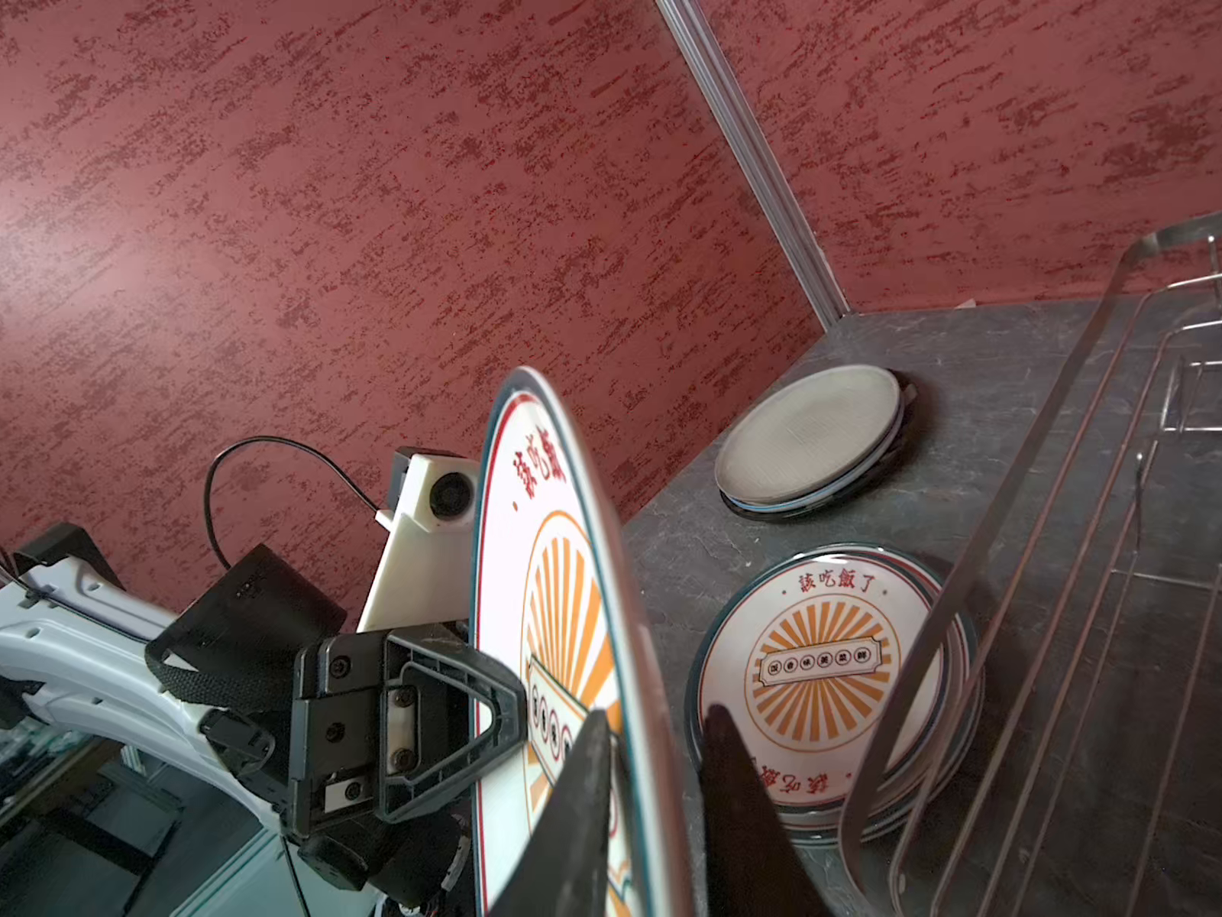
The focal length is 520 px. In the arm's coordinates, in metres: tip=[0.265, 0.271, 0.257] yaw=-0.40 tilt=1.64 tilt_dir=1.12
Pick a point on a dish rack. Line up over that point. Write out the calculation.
Dish rack: pixel (1200, 571)
Where the gripper would land: below the picture
Offset right in the picture ≈ 0.203 m
Offset up in the picture ≈ 0.161 m
Picture right, in the arm's axes = (cos(yaw), sin(yaw)) = (cos(-0.40), sin(-0.40)) = (0.921, -0.389)
Picture up, in the arm's axes = (-sin(yaw), cos(yaw)) = (0.389, 0.921)
Move = offset right * picture right + offset up * picture up = 0.203 * (0.921, -0.389) + 0.161 * (0.389, 0.921) = (0.250, 0.069) m
Goal = tip + move = (0.265, 0.271) + (0.250, 0.069) = (0.515, 0.340) m
Length of the move = sqrt(0.250^2 + 0.069^2) = 0.259 m
Lined up before the move (within 0.02 m)? 0.259 >= 0.02, so no
